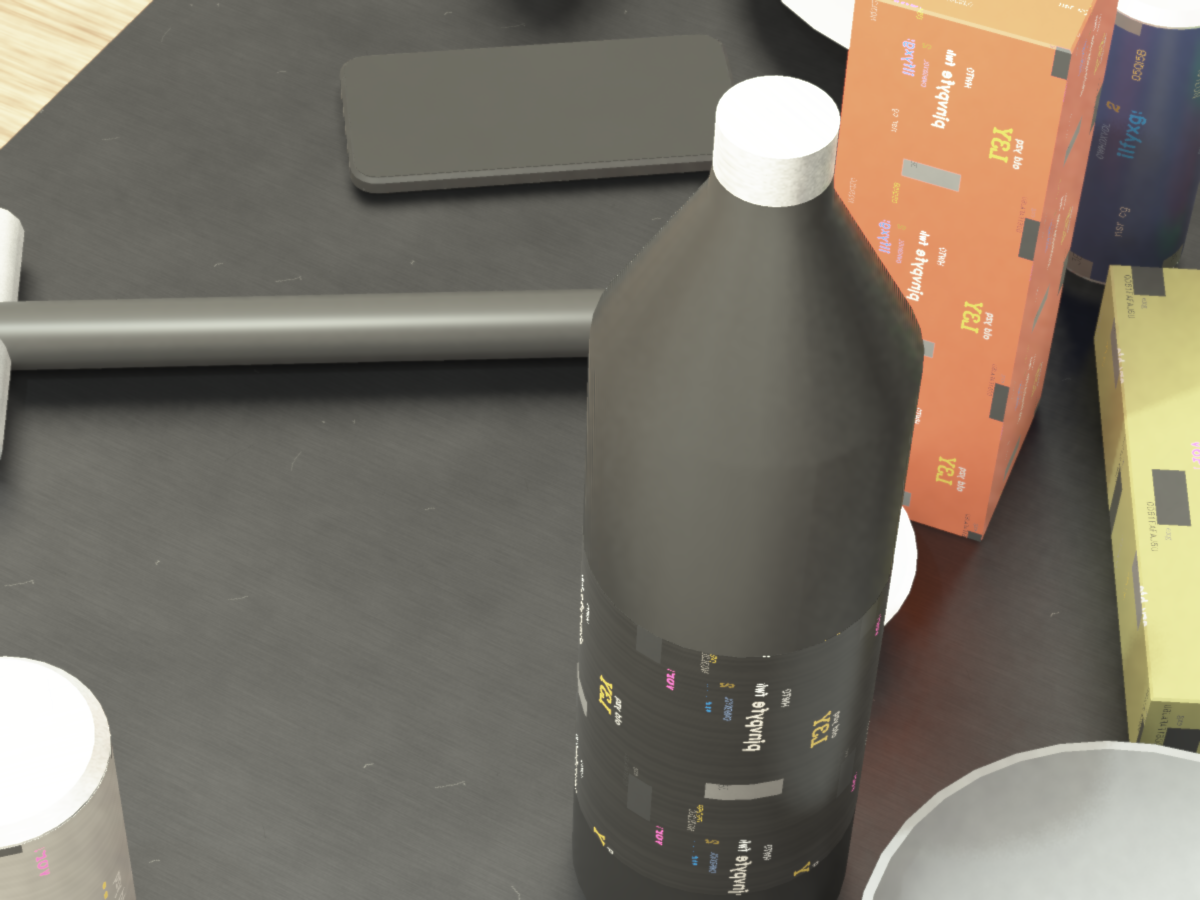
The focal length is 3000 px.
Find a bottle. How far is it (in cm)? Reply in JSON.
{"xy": [739, 524], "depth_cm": 77.6}
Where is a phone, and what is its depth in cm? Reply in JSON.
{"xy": [533, 112], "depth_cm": 118.3}
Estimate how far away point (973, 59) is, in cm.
90.1
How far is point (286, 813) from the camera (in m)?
0.97
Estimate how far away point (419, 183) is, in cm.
115.9
